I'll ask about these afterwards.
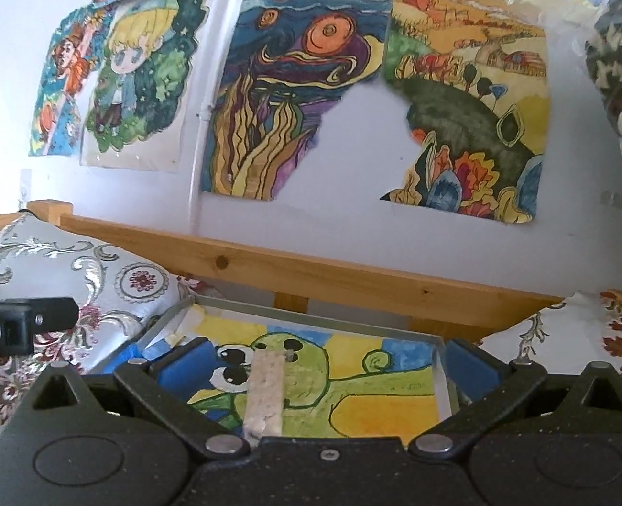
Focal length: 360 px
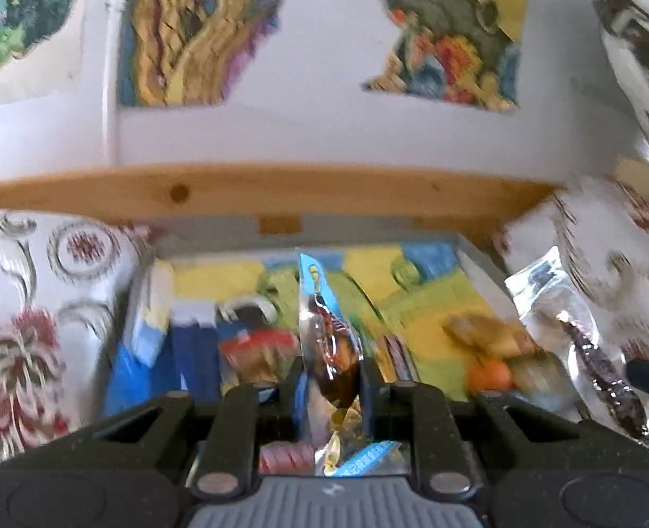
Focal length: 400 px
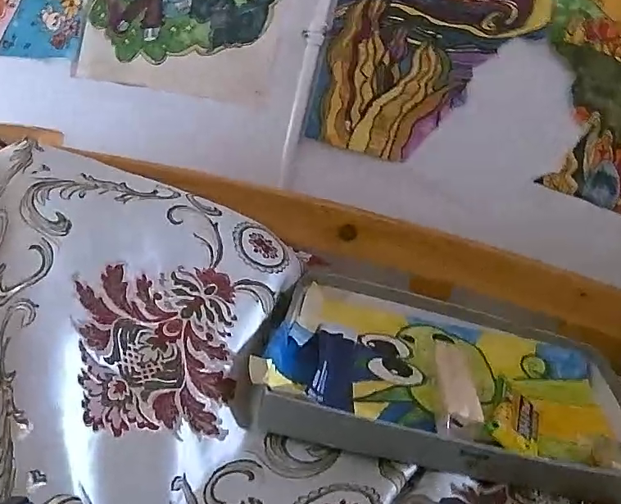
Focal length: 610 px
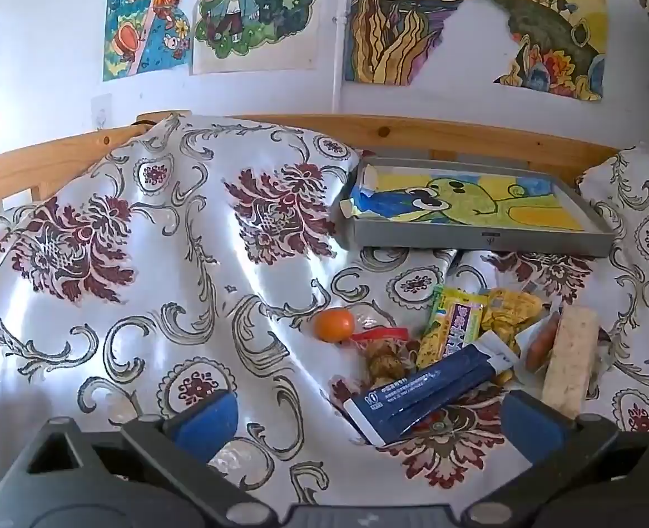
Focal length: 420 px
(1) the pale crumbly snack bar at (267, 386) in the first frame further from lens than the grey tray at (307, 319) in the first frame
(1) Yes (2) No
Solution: (2)
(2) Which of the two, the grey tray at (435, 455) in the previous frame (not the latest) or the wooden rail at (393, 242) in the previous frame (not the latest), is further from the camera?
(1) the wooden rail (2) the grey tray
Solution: (1)
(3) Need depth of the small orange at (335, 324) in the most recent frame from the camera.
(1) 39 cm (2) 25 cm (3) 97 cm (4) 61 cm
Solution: (1)
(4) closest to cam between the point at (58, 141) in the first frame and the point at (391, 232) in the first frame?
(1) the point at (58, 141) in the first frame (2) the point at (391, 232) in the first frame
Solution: (2)
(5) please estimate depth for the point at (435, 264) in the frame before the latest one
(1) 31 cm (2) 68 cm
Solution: (2)
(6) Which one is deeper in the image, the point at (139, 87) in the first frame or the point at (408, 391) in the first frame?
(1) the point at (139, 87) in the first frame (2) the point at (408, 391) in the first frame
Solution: (1)
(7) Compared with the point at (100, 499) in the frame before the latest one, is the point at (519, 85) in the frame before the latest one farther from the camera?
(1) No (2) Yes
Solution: (2)
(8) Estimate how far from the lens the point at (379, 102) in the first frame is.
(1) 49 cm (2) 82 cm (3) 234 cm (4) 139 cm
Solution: (1)
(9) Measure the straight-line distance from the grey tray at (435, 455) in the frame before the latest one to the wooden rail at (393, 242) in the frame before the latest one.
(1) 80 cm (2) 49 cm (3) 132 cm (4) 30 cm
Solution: (4)
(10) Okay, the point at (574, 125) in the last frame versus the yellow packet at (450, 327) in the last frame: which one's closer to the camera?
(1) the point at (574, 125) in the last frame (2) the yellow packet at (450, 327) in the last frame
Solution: (2)
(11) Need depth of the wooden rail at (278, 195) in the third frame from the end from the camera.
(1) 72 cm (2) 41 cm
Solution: (2)
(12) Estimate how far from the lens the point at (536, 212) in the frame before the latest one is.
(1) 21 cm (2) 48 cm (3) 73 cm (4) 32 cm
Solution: (3)
